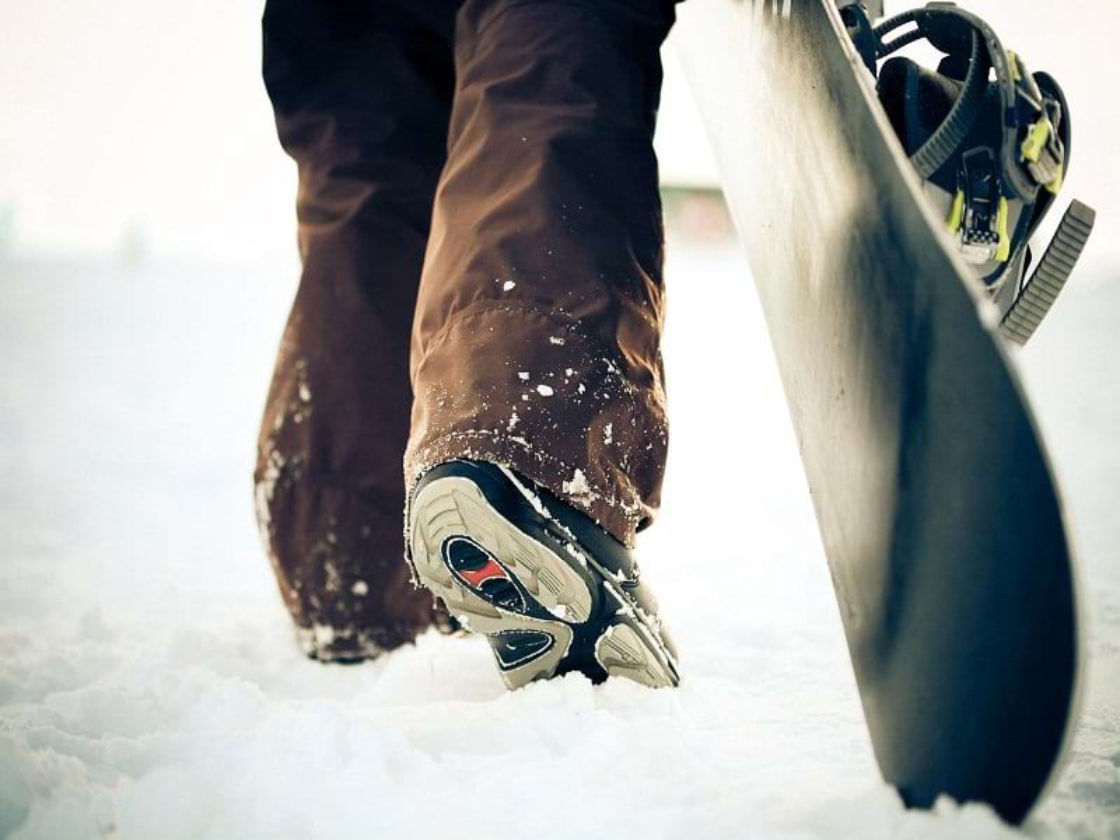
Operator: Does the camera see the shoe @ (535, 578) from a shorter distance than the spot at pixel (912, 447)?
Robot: No
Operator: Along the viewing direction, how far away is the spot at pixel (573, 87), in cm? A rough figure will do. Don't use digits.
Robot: Eighty-three centimetres
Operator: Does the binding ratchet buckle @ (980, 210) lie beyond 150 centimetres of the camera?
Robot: No
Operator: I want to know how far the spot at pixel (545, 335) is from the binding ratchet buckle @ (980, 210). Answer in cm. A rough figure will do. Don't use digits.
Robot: Thirty-one centimetres
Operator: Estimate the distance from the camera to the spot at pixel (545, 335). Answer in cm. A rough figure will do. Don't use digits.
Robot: Seventy-six centimetres
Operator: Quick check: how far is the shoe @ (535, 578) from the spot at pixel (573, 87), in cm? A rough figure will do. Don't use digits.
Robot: Thirty-five centimetres
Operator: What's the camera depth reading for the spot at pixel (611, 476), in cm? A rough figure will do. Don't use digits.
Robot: Seventy-seven centimetres
